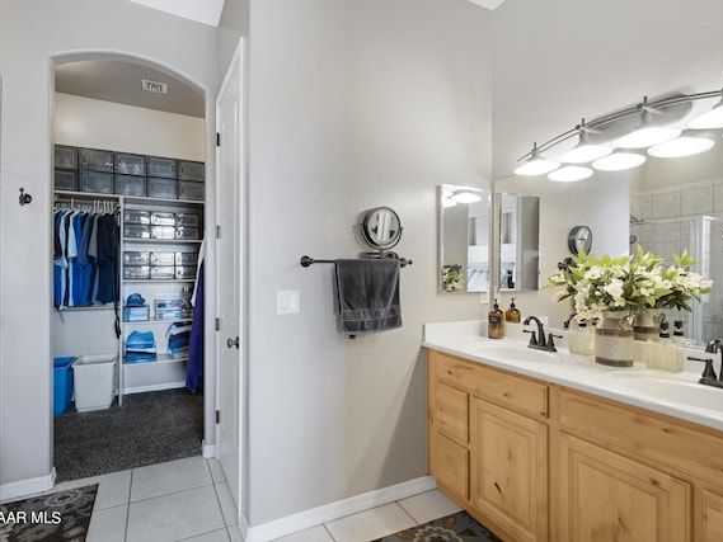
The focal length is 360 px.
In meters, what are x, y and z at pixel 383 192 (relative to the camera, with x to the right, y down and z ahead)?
(0.12, -0.46, 2.13)

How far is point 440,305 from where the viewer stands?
234 centimetres

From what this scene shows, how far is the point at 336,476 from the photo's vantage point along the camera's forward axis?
197 centimetres

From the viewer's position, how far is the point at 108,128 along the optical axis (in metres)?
3.72

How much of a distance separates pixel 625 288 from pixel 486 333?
3.16 feet

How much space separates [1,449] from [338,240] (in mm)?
2310

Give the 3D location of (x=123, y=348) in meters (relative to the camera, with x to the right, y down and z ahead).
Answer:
(-2.48, 0.81, 3.65)

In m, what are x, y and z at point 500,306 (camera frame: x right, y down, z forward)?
(0.92, 0.24, 2.49)

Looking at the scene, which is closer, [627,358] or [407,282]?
[627,358]

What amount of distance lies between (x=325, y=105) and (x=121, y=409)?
3.35 metres

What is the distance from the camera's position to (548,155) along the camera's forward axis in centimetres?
222

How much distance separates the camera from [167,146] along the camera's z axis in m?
3.97

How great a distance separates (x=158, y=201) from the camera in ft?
12.3

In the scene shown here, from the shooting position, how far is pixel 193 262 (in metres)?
4.06

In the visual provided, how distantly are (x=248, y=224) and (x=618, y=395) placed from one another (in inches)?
65.6

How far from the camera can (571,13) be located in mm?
2098

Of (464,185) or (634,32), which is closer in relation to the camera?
(634,32)

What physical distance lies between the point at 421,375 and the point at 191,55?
8.90 feet

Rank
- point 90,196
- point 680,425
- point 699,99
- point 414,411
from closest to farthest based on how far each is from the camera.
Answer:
point 680,425 → point 699,99 → point 414,411 → point 90,196

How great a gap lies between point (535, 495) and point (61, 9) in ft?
12.2

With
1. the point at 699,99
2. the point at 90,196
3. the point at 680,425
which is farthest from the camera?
the point at 90,196

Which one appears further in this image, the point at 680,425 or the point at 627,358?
the point at 627,358

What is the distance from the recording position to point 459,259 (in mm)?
2392
